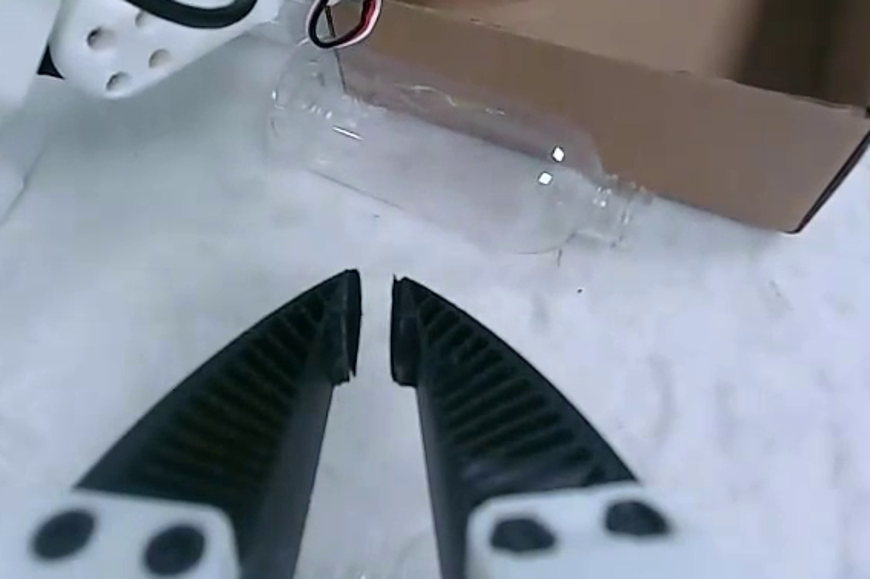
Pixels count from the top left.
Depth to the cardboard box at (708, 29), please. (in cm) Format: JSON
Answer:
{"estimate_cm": 25.7}
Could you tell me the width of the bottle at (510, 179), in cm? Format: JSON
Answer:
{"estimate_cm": 4.4}
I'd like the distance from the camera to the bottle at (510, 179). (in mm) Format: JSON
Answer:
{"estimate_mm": 222}
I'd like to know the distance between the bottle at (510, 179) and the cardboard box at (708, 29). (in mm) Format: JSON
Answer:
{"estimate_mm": 103}
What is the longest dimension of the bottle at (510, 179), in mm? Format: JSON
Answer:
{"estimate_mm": 130}
